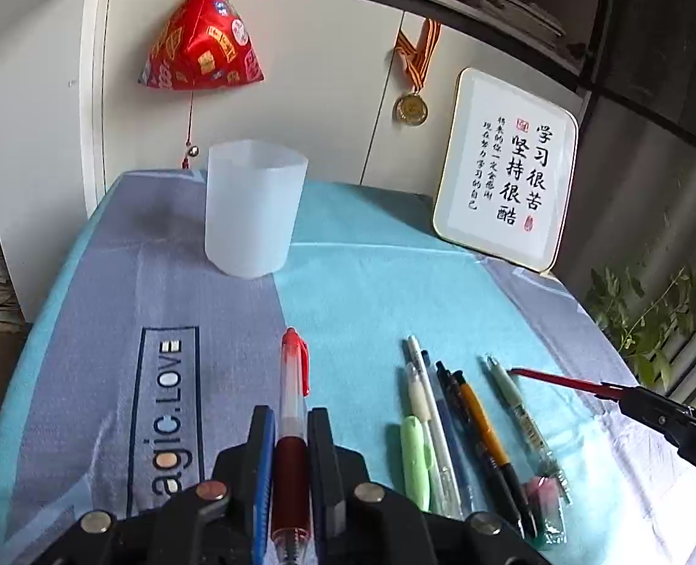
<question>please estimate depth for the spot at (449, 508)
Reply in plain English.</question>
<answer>Seen from the camera, the spot at (449, 508) lies at a depth of 17.0 centimetres.</answer>
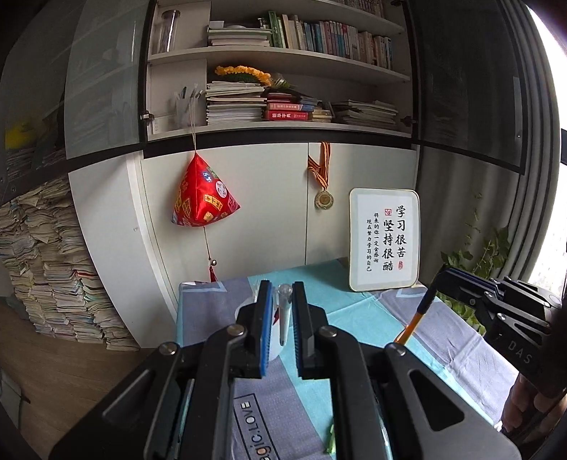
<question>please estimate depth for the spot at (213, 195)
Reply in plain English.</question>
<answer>Seen from the camera, the spot at (213, 195) lies at a depth of 52.4 centimetres.</answer>
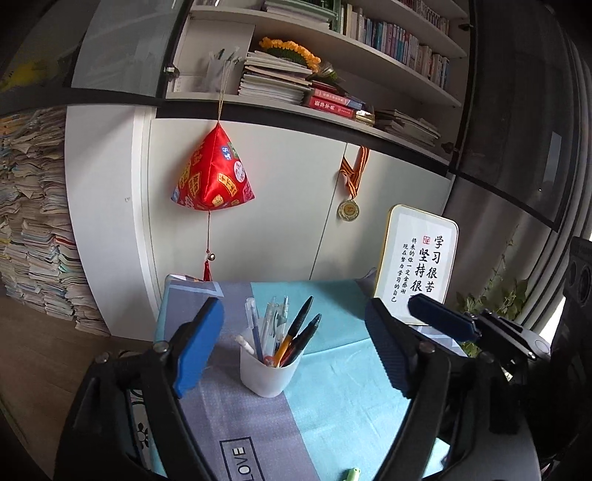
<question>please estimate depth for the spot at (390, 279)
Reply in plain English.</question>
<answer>Seen from the camera, the spot at (390, 279) lies at a depth of 41.4 centimetres.</answer>
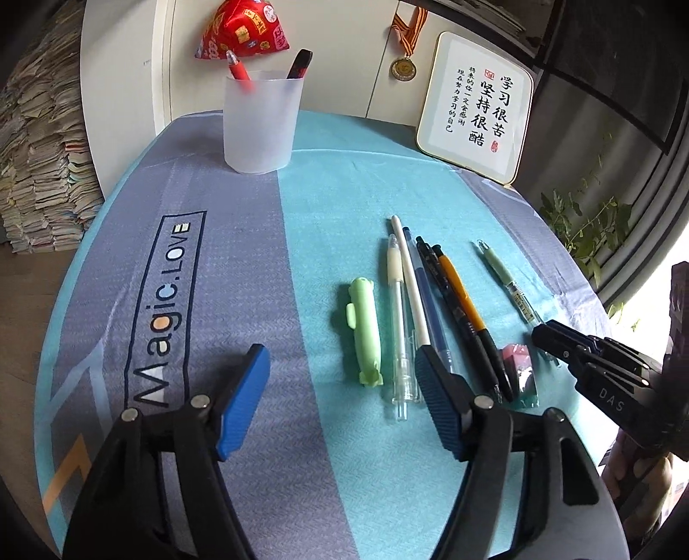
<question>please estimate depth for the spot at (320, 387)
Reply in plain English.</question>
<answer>Seen from the camera, the spot at (320, 387) lies at a depth of 12.2 centimetres.</answer>
